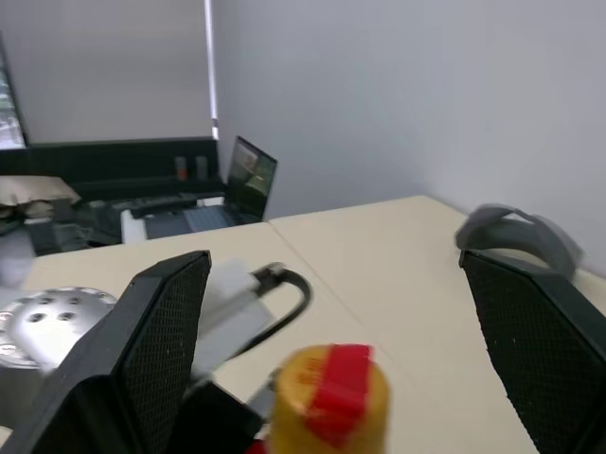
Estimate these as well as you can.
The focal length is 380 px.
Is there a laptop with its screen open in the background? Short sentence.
Yes, an open laptop is visible in the background.
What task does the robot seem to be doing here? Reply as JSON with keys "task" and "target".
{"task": "reaching to grasp an object", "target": "yellow object with a red strip"}
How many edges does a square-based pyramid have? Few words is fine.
Eight edges.
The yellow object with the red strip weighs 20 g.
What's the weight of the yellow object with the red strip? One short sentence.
It weighs 20 g.
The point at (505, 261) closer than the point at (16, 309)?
yes
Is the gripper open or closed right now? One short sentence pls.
The gripper is open, with its two black fingers spread apart.
